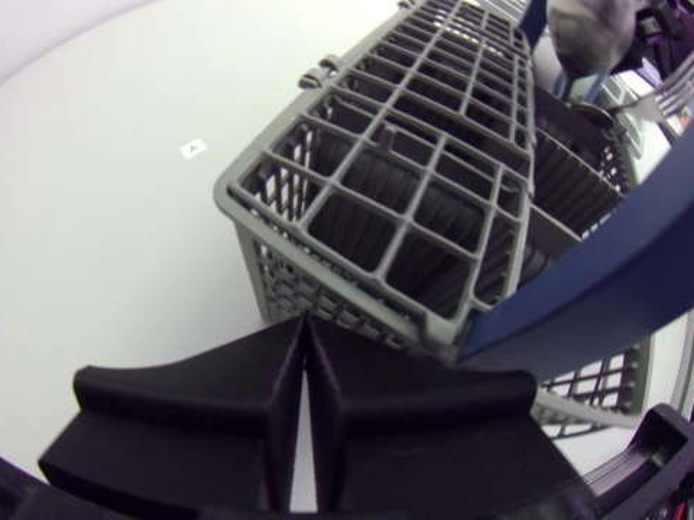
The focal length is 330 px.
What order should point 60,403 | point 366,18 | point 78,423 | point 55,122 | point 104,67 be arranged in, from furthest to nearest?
point 366,18, point 104,67, point 55,122, point 60,403, point 78,423

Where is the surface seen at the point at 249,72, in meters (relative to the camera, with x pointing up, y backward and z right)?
(0.177, -0.263, -0.088)

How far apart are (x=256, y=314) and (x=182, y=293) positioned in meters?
0.046

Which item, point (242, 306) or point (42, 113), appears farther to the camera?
point (42, 113)

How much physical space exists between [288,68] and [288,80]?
0.021 metres

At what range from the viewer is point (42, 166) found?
0.183 metres

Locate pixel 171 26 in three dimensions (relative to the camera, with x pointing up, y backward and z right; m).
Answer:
(0.296, -0.292, -0.214)

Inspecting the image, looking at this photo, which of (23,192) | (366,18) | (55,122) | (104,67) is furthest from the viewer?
(366,18)

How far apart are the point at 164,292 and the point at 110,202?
8.5 cm

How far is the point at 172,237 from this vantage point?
0.607ft

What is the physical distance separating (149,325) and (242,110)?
0.183m

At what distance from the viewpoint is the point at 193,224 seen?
191 millimetres

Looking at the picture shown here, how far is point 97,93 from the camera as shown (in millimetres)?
227

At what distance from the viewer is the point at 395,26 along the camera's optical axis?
132mm

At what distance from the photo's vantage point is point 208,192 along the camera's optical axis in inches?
7.97

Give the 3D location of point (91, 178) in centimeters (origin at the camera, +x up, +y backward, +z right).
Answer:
(6.0, -18.9, -19.4)

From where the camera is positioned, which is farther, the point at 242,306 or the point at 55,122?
the point at 55,122

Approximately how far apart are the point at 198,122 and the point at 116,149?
2.89 inches

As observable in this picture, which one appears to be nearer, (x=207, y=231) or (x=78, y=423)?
(x=78, y=423)

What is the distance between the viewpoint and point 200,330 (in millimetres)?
166

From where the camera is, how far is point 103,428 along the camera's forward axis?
3.3 centimetres

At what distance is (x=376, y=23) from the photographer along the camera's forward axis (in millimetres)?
349

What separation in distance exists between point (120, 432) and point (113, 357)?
0.511 ft
